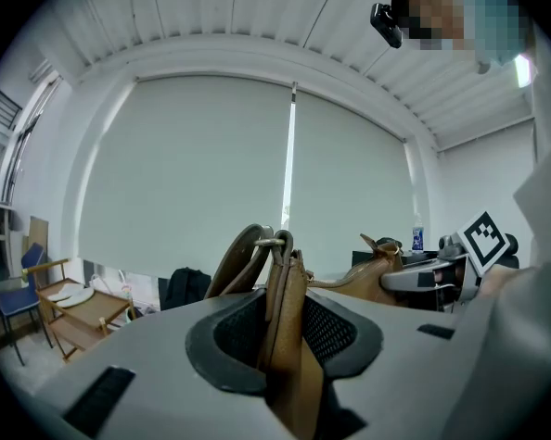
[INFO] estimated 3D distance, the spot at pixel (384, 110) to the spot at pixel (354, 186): 1204 mm
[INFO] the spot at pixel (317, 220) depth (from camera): 1036 mm
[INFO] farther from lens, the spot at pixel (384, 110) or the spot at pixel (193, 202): the spot at pixel (384, 110)
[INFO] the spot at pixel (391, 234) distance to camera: 1220 mm
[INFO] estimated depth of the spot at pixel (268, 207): 986 mm
